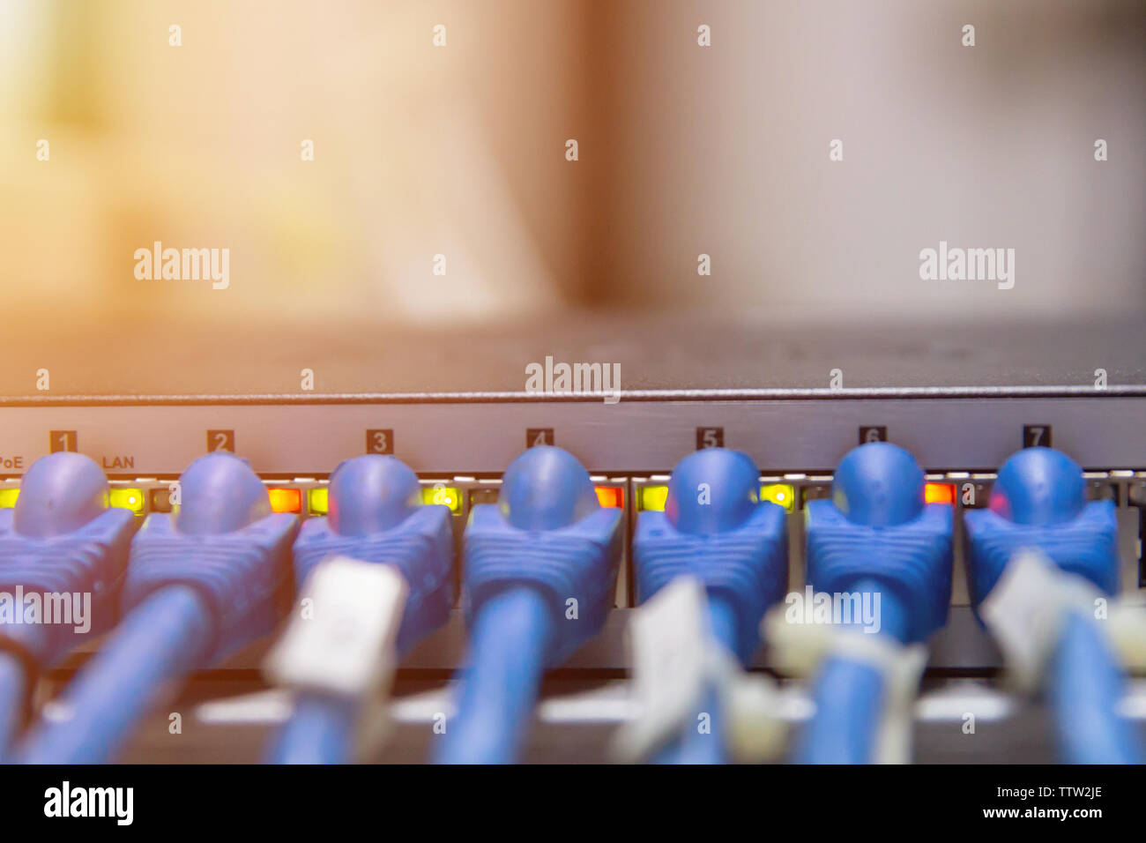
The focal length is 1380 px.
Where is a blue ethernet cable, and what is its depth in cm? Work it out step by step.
Pixel: (870, 570)
Opposite edges: (843, 763), (897, 446)
Apparent span = sqrt((897 - 843)^2 + (763 - 446)^2) = 322 px
True span ≈ 2.6 cm
Distance = focal length * true span / apparent span = 1380 * 2.6 / 322 = 11.1 cm
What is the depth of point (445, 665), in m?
0.129
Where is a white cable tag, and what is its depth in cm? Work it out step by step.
Pixel: (688, 675)
Opposite edges: (638, 609), (753, 761)
Apparent span = sqrt((753 - 638)^2 + (761 - 609)^2) = 191 px
True span ≈ 1.4 cm
Distance = focal length * true span / apparent span = 1380 * 1.4 / 191 = 10.1 cm
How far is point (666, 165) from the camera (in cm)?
13.5
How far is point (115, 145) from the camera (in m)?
0.135
